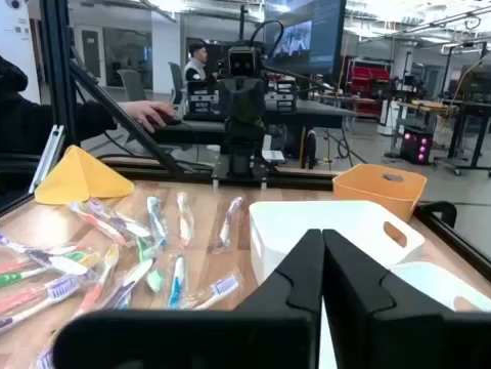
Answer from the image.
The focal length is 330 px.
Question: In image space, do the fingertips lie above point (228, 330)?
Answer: yes

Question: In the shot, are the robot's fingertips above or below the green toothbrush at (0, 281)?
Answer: above

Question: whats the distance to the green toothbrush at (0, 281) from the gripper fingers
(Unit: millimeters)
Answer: 421

